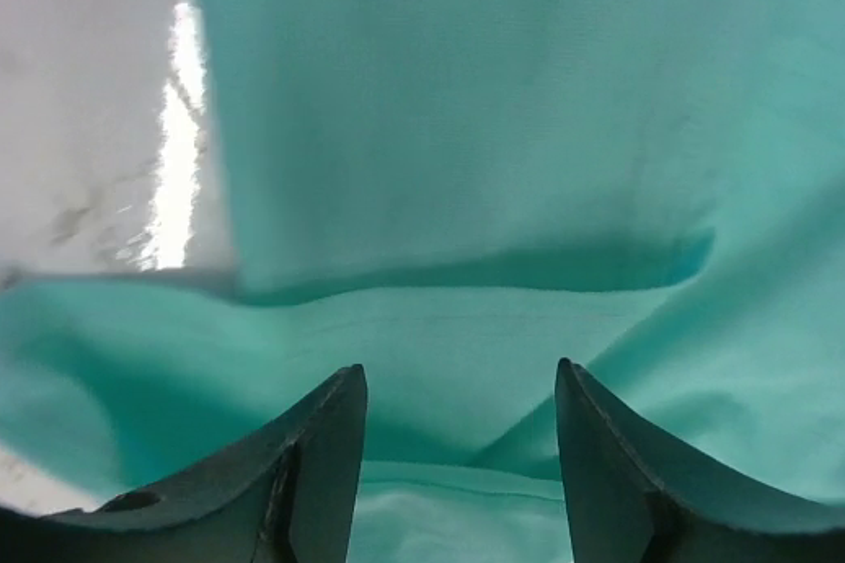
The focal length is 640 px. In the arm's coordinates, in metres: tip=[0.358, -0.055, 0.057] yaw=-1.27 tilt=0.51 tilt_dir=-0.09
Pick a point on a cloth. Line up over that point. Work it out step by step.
Cloth: pixel (659, 147)
Going straight down, the gripper lands at: (426, 303)
Error right in the picture ≈ 0.069 m
Error up in the picture ≈ 0.044 m
Picture right, in the arm's axes = (cos(yaw), sin(yaw)) = (cos(-1.27), sin(-1.27)) = (0.296, -0.955)
Picture up, in the arm's axes = (-sin(yaw), cos(yaw)) = (0.955, 0.296)
Move = error right × picture right + error up × picture up = 0.069 × (0.296, -0.955) + 0.044 × (0.955, 0.296) = (0.062, -0.053) m
New position = tip + move = (0.358, -0.055) + (0.062, -0.053) = (0.420, -0.108) m
Length of the move = √(0.062² + (-0.053)²) = 0.082 m
Already lined up (within 0.02 m)? 0.082 ≥ 0.02, so no
